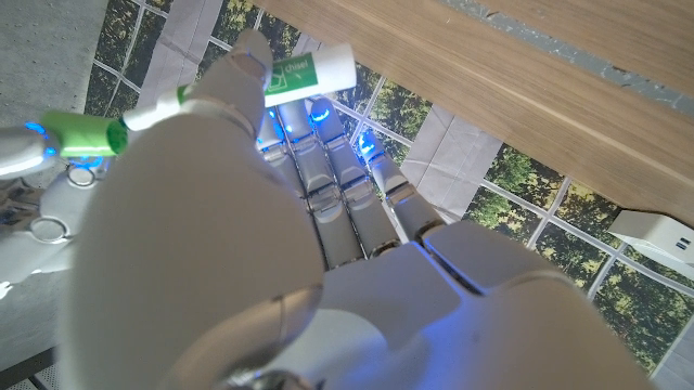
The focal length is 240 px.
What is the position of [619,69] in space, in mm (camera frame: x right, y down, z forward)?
(233, -101, 204)

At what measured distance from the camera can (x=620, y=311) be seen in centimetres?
43.2

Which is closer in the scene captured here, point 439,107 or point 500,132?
point 500,132

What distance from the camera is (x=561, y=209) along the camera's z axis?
44.8 cm

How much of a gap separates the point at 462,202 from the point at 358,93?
0.992ft

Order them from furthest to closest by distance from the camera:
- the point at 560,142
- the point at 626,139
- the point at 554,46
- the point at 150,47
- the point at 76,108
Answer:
the point at 76,108 > the point at 150,47 > the point at 560,142 > the point at 626,139 > the point at 554,46

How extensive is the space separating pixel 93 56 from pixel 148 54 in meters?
0.22

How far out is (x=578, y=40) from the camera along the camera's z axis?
0.20 m

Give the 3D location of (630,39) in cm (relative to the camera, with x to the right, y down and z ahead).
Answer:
(21.3, -10.9, 18.0)

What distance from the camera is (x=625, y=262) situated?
0.43m

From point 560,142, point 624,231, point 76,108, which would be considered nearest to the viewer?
point 560,142

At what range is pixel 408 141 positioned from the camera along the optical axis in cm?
50.9

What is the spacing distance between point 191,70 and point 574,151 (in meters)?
0.82

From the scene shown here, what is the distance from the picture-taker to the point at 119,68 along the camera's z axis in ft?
2.30

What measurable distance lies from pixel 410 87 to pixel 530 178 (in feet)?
0.92

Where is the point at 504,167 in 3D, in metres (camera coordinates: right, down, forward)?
(0.316, -0.059, 0.470)

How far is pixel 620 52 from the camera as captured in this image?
191 millimetres

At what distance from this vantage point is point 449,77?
0.37 m

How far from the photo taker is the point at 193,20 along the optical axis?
2.072ft

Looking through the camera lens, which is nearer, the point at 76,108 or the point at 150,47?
the point at 150,47

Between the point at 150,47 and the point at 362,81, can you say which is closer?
the point at 362,81

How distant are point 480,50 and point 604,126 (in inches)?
6.21

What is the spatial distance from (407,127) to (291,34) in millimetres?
337
